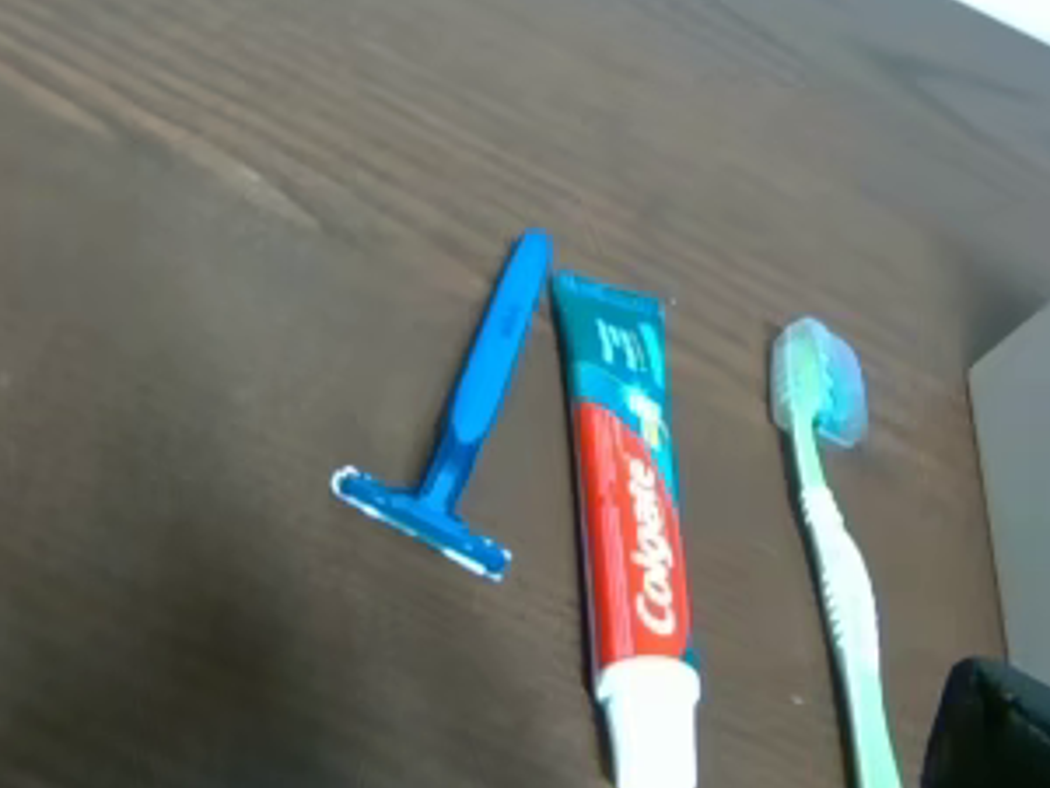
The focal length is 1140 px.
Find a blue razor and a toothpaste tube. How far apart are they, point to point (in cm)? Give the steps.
Blue razor: pixel (414, 513), depth ≈ 26.1 cm
Toothpaste tube: pixel (610, 320), depth ≈ 31.9 cm
Gap in the image plane ≈ 7.3 cm
Depth gap = 31.9 - 26.1 = 5.8 cm
Total distance = √(gap in the image plane² + depth gap²) = √(7.3² + 5.8²) = 9.3 cm
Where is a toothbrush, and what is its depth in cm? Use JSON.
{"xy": [820, 408], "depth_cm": 32.2}
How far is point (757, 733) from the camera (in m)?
0.260
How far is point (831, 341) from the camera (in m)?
0.333
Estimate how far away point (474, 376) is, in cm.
29.3
